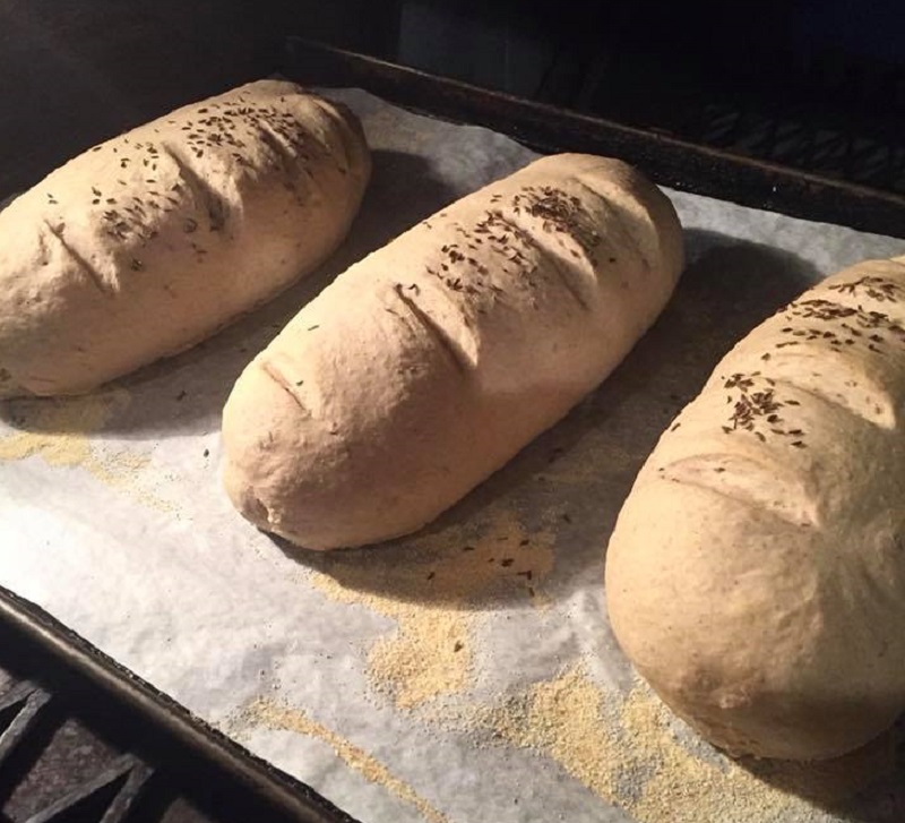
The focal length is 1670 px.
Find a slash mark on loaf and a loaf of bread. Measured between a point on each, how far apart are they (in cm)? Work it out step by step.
Slash mark on loaf: pixel (433, 331), depth ≈ 73.6 cm
Loaf of bread: pixel (447, 352), depth ≈ 73.1 cm
Gap in the image plane ≈ 1.1 cm
Depth gap = 73.6 − 73.1 = 0.5 cm
Straight-line distance = √(gap in the image plane² + depth gap²) = √(1.1² + 0.5²) = 1.2 cm
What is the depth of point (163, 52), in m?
0.938
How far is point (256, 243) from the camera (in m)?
0.826
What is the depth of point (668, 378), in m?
0.788
